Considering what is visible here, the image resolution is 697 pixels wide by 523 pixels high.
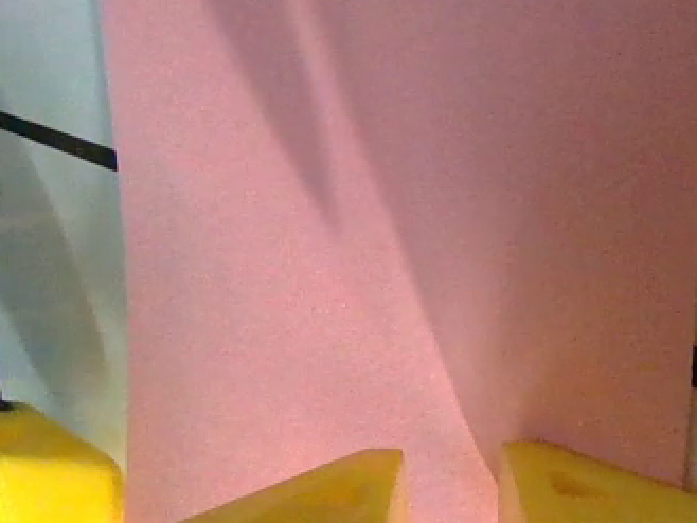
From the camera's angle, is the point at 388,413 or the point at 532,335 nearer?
the point at 532,335

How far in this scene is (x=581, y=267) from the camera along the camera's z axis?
0.263 ft

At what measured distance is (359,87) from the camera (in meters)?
0.097

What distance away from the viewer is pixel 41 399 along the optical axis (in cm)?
20.9

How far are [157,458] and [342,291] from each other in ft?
0.223

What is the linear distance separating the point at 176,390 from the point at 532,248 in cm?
8.3

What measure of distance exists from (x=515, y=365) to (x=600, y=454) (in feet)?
0.041

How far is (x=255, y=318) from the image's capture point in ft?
0.408

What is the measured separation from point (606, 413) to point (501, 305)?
0.051 feet

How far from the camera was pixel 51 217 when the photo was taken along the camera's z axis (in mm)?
177

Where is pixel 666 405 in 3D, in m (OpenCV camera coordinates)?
(0.030, 0.014, 0.078)

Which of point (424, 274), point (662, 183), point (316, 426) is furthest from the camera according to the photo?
point (316, 426)

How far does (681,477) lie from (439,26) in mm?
51

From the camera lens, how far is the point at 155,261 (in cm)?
14.3

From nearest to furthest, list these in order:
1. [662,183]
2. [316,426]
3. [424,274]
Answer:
[662,183], [424,274], [316,426]

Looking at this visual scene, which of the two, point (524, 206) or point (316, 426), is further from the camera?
point (316, 426)

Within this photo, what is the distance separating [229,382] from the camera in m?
0.134

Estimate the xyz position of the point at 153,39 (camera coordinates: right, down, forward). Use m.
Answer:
(-0.029, -0.034, 0.127)

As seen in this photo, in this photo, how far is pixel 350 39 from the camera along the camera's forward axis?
96mm

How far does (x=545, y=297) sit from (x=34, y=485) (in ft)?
0.384

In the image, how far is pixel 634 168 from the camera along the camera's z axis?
0.073 metres

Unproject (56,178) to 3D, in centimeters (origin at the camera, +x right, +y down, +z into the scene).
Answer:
(-5.7, -1.7, 17.0)

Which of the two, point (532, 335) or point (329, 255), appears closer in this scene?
point (532, 335)
